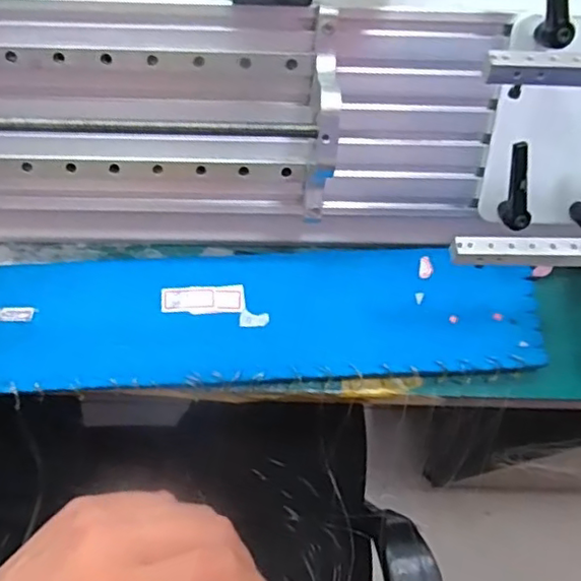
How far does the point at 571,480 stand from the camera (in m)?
1.02

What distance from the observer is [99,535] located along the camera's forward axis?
0.24m

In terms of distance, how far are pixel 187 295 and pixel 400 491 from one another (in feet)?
2.43

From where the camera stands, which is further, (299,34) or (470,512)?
(470,512)

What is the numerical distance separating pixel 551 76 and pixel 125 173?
0.22 metres

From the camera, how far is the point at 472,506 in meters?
1.03

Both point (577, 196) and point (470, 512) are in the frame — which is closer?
point (577, 196)

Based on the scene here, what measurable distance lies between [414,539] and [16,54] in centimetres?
41.5

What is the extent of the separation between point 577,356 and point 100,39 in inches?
13.72

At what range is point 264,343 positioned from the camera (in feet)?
1.25

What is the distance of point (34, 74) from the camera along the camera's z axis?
12.79 inches

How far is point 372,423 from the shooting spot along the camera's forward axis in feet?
3.32

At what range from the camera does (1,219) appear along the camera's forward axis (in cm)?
39.8

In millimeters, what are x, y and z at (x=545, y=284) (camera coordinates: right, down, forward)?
(172, -4, 435)

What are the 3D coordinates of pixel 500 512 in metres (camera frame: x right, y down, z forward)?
(0.339, 0.360, 1.043)

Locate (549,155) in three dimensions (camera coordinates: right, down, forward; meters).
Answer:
(0.153, -0.080, 0.381)

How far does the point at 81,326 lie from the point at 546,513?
3.064 feet

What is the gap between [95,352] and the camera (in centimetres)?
36.9

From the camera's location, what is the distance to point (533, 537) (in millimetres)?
1050

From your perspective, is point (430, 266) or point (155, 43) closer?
point (155, 43)

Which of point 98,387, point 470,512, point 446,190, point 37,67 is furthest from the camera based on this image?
point 470,512

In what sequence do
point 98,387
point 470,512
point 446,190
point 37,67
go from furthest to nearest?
point 470,512, point 446,190, point 98,387, point 37,67

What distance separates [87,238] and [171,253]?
0.189 ft
